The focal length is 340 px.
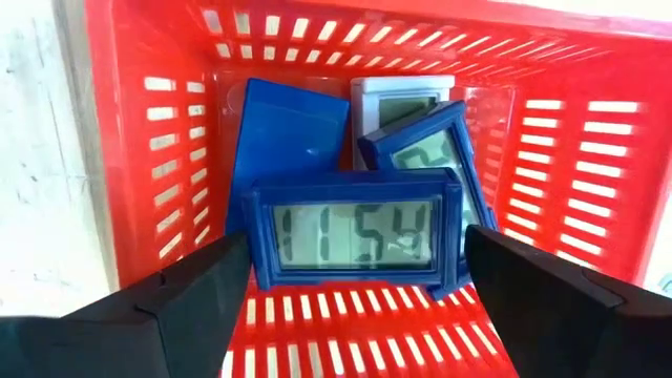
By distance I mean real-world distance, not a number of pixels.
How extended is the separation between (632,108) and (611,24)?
0.123 ft

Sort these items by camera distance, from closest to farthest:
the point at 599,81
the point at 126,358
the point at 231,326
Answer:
the point at 126,358 < the point at 231,326 < the point at 599,81

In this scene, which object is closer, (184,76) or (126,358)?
(126,358)

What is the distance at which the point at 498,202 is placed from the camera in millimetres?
155

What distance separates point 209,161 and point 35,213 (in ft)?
0.217

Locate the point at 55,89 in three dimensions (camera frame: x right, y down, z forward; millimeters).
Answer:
(-94, -32, 113)

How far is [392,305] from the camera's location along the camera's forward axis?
139mm

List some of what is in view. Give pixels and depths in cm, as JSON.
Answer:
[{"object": "red tray", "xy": [159, 158], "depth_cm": 8.5}, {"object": "blue clock", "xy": [352, 233], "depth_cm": 10.3}]

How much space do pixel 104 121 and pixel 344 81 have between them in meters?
0.084

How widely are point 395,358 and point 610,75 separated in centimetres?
11.7

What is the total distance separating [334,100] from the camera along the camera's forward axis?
0.114 meters

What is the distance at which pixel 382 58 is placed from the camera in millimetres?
110

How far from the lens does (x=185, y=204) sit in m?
0.102

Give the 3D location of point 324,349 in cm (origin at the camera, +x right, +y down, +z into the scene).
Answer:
(-0.3, 5.7, 11.9)

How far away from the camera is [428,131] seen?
4.33 inches

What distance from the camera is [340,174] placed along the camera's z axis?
10.7cm

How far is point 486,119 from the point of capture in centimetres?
14.5

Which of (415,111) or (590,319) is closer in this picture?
(590,319)
